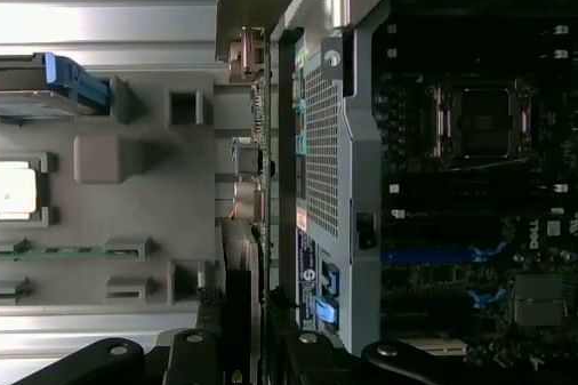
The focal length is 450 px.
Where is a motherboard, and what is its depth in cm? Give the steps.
Pixel: (481, 98)
Edges: (480, 18), (480, 363)
Apparent size = 363 - 18 = 345 px
Physical size ≈ 30.6 cm
Distance from the camera = focal length × physical size / apparent size = 450 × 30.6 / 345 = 39.9 cm
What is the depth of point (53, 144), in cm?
39.7
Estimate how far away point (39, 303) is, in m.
0.401
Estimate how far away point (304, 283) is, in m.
0.397
